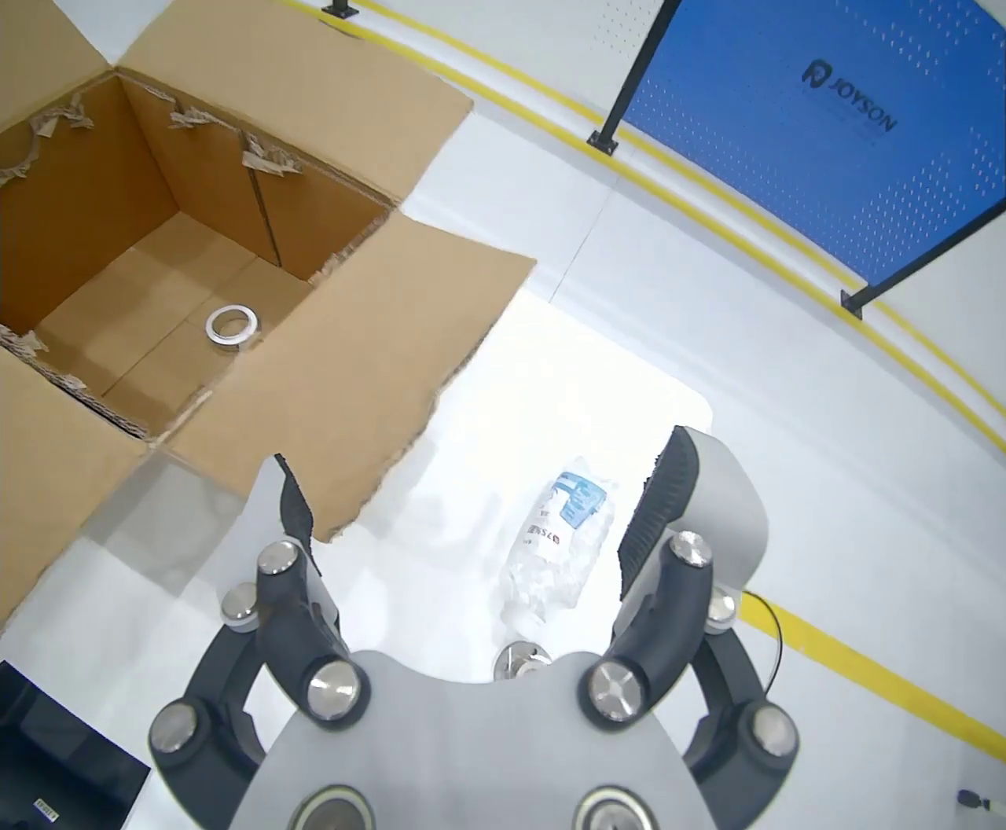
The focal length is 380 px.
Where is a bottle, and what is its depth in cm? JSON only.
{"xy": [563, 541], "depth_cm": 33.8}
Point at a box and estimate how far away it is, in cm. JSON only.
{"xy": [438, 313], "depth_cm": 25.0}
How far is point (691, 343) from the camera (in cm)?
147.2
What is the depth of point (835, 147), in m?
1.466
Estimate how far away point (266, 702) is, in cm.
28.4
